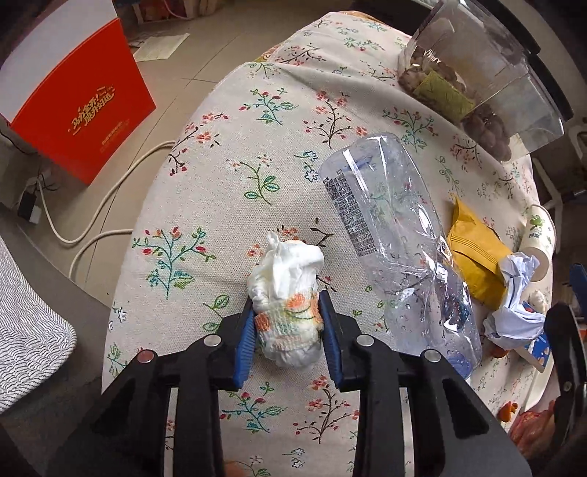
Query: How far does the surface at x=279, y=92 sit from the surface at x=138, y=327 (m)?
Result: 0.196 m
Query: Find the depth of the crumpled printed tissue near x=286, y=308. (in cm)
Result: 9.2 cm
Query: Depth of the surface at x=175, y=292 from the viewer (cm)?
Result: 11.7 cm
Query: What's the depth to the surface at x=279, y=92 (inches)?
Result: 5.9 in
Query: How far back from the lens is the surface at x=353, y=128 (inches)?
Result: 6.1 in
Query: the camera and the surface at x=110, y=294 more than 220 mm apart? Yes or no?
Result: yes
